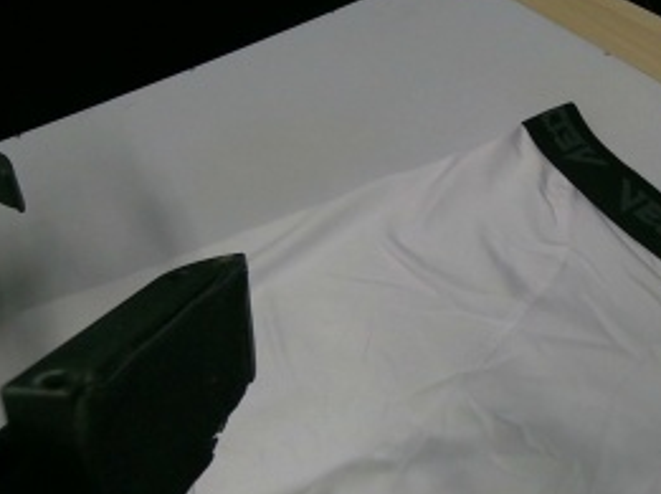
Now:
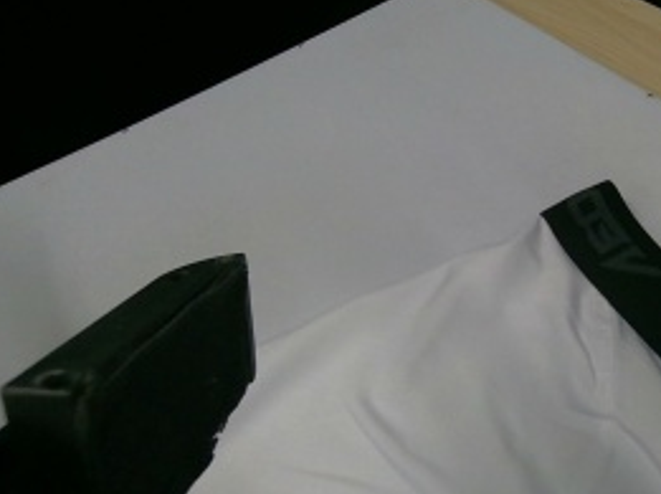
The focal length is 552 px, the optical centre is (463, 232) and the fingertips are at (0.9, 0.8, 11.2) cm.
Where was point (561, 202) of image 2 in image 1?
[536, 115]
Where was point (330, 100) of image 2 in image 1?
[355, 53]
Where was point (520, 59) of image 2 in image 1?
[510, 26]
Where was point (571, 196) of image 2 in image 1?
[543, 112]
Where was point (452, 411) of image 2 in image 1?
[455, 243]
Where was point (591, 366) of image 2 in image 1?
[554, 215]
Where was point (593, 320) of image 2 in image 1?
[557, 188]
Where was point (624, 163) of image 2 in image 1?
[584, 96]
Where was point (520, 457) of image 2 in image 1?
[503, 267]
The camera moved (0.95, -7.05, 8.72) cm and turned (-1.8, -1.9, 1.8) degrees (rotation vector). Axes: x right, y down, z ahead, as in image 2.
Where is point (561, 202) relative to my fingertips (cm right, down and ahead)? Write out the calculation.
In image 1: (536, 115)
Lens distortion: small
Without the rotation = (536, 115) rotated by (1.8, 1.9, -1.8) degrees = (551, 94)
Shift in y = 94 - 202 = -108 px
Pixels from centre = 94 - 232 = -138 px
Depth = (focal length * move down - pixels from centre * move ahead) / shift = (552 * (-7.05) - (-138) * 8.72) / (-108) = (-3891.6 - (-1203.36)) / (-108) = -2688.24 / (-108) = 24.9 cm
Right of the camera = (x - centre x) * depth / focal length = (561 - 463) * 24.9 / 552 = 4.4 cm
Down from the camera = (y - centre y) * depth / focal length = (202 - 232) * 24.9 / 552 = -1.4 cm
From the fingertips = (right, down, depth) - fingertips = (4.4, -1.4, 24.9) - (0.9, 0.8, 11.2) = (3.5, -2.2, 13.7) cm
Between the fingers? no
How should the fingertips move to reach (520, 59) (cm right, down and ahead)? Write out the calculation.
In image 1: (510, 26)
Lens distortion: small
Without the rotation = (510, 26) rotated by (1.8, 1.9, -1.8) degrees = (522, 4)
Shift in y = 4 - 59 = -55 px
Pixels from centre = 4 - 232 = -228 px
Depth = (focal length * move down - pixels from centre * move ahead) / shift = (552 * (-7.05) - (-228) * 8.72) / (-55) = (-3891.6 - (-1988.16)) / (-55) = -1903.44 / (-55) = 34.6 cm
Right of the camera = (x - centre x) * depth / focal length = (520 - 463) * 34.6 / 552 = 3.6 cm
Down from the camera = (y - centre y) * depth / focal length = (59 - 232) * 34.6 / 552 = -10.8 cm
From the fingertips = (right, down, depth) - fingertips = (3.6, -10.8, 34.6) - (0.9, 0.8, 11.2) = (2.7, -11.6, 23.4) cm
Between the fingers? no
